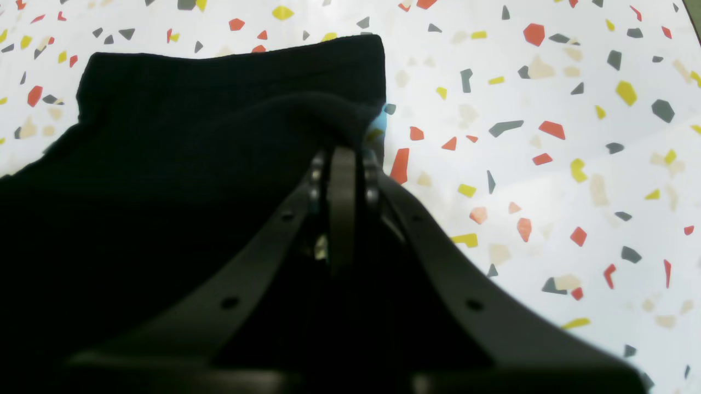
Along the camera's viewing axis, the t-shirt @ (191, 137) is 16.1 cm out.
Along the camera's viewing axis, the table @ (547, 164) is 16.3 cm out.
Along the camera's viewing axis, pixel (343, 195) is 9.6 cm out.
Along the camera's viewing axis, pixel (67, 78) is 18.7 cm out.
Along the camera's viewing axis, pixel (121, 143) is 16.2 cm out.
